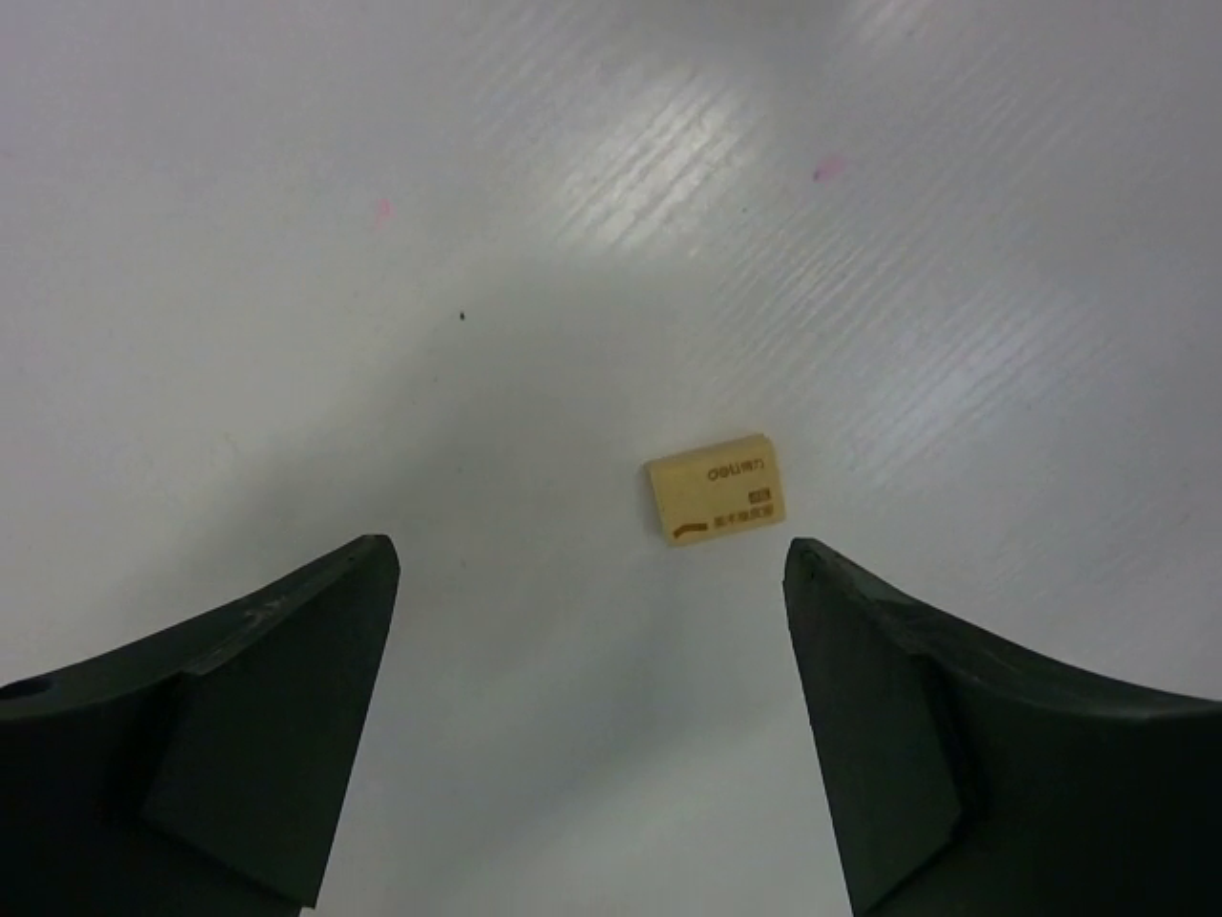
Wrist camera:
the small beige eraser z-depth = 0.190 m
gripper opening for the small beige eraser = 0.032 m
